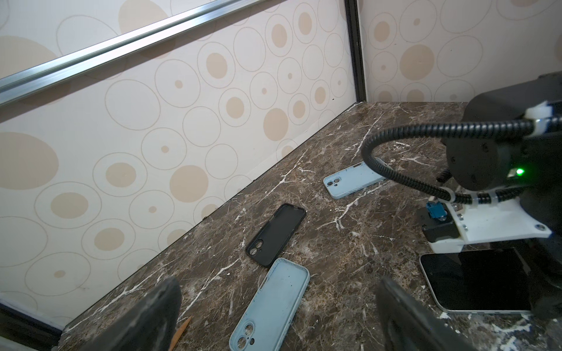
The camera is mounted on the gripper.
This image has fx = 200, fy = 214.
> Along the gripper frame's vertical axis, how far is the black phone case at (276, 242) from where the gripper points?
Down 21.8 cm
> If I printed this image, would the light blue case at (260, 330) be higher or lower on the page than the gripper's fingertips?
Lower
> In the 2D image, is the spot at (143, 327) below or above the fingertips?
Below
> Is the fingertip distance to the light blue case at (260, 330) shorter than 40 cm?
Yes
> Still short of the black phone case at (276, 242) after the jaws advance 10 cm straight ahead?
Yes
